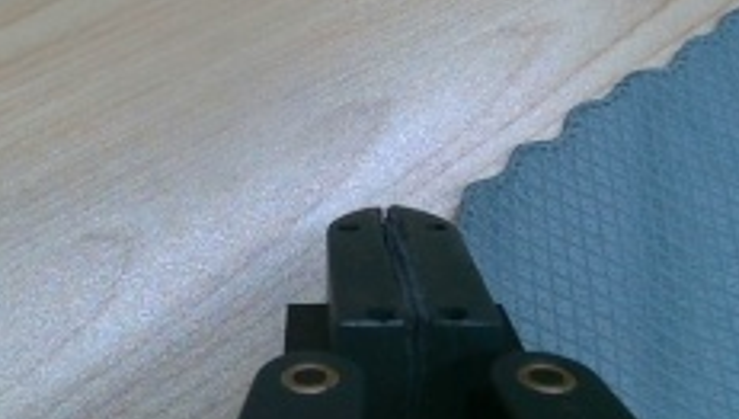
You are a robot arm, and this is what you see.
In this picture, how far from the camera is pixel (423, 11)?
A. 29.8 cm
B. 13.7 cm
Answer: B
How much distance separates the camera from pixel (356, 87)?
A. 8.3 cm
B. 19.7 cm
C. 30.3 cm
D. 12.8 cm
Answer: D
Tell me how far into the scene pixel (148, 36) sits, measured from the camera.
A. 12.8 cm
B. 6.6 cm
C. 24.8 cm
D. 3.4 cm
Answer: A
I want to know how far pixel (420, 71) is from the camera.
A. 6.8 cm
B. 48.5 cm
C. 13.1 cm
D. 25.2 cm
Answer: C
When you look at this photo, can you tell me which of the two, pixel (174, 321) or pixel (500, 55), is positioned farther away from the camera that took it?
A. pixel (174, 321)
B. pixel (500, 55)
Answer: B
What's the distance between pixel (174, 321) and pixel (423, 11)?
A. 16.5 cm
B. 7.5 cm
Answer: B
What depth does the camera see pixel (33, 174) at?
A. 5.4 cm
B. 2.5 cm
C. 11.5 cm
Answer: C
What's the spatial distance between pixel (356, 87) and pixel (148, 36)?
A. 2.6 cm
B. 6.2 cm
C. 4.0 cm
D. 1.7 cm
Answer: C
